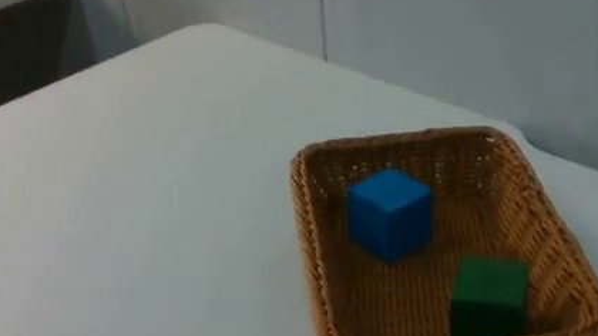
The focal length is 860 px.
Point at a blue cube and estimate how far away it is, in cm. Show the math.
Position in the image: (387, 204)
Edge pixels: (390, 170), (390, 262)
Span in the image = 262 - 170 = 92 px
Actual span: about 7.8 cm
Distance = focal length * actual span / span in the image = 860 * 7.8 / 92 = 72.9 cm
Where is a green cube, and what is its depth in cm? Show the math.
Position in the image: (490, 289)
Edge pixels: (452, 301), (526, 301)
Span in the image = 526 - 452 = 74 px
Actual span: about 4.9 cm
Distance = focal length * actual span / span in the image = 860 * 4.9 / 74 = 56.9 cm
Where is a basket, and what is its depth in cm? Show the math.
Position in the image: (382, 313)
Edge pixels: (309, 286), (575, 239)
Span in the image = sqrt((575 - 309)^2 + (286 - 239)^2) = 270 px
Actual span: about 19.6 cm
Distance = focal length * actual span / span in the image = 860 * 19.6 / 270 = 62.4 cm
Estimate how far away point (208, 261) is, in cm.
73.6
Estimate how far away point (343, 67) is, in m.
1.020
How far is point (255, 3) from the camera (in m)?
1.064
